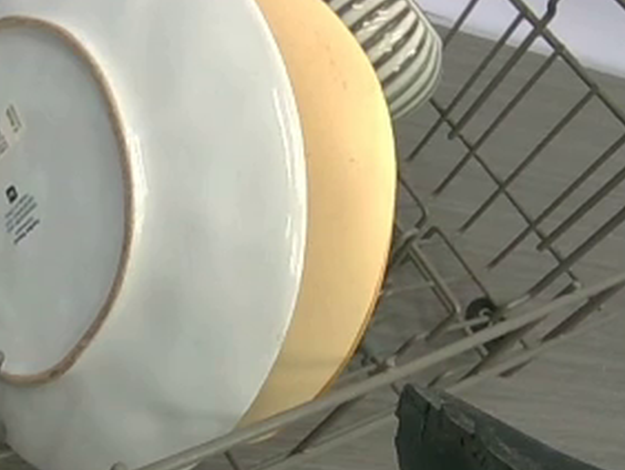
the point at (54, 468) range from camera (mm): 317
the point at (417, 366) camera range (mm): 311
which farther the point at (240, 397) or the point at (559, 105): point at (559, 105)
the point at (464, 41) or the point at (189, 380) farther away: point at (464, 41)
depth to the point at (521, 451) (mm): 111
the point at (54, 468) to the point at (240, 397) straight line (mm): 98
